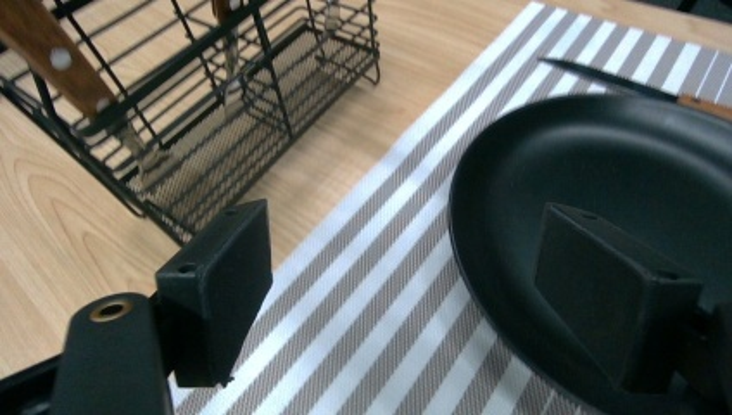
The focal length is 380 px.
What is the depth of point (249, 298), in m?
0.087
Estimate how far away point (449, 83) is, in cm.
31.9
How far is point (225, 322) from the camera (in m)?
0.074
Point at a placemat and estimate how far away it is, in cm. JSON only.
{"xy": [372, 341], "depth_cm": 20.7}
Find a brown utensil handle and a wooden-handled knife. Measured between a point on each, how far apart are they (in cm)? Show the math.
Brown utensil handle: at (33, 35), depth ~ 10.7 cm
Wooden-handled knife: at (587, 73), depth ~ 31.0 cm
Difference across the image ~ 28.7 cm
Depth difference = 31.0 - 10.7 = 20.3 cm
Distance = sqrt(difference across the image**2 + depth difference**2) = sqrt(28.7**2 + 20.3**2) = 35.2 cm
